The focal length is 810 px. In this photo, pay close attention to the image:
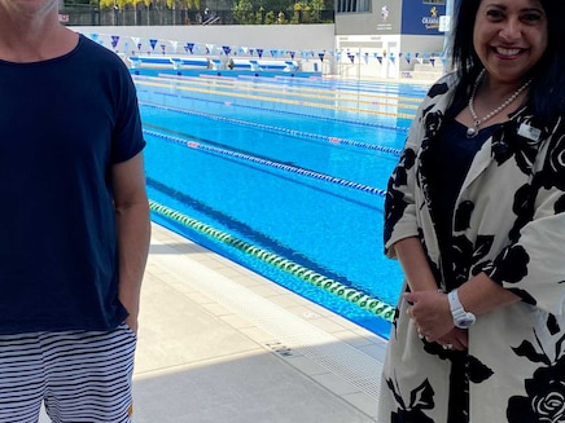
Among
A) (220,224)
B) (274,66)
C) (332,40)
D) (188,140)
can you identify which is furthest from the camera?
(332,40)

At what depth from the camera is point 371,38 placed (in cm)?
3750

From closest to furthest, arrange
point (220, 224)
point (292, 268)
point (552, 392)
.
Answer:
point (552, 392)
point (292, 268)
point (220, 224)

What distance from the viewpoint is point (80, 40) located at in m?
1.63

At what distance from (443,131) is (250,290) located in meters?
2.89

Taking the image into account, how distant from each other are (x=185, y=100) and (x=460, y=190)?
1790 cm

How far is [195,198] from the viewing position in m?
8.61

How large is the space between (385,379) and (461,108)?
1.91 ft

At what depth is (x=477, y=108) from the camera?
1583 mm

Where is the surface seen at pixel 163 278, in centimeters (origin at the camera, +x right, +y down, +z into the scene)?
(-66, 38, 457)

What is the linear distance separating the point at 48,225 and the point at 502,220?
85 cm

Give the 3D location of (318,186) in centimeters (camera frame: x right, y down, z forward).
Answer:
(40, -27, 895)

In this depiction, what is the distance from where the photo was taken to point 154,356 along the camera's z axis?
3324mm

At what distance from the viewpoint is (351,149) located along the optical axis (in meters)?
11.3

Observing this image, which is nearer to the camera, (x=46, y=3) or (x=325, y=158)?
(x=46, y=3)

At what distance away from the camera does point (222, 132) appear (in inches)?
527

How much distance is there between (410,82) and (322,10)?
18846 millimetres

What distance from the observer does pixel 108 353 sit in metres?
1.66

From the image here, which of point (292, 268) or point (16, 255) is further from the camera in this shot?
point (292, 268)

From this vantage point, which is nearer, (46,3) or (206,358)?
(46,3)

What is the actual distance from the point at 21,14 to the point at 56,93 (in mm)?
155

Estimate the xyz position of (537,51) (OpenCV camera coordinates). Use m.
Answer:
(0.48, -0.30, 1.49)

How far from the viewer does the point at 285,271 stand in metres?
5.70
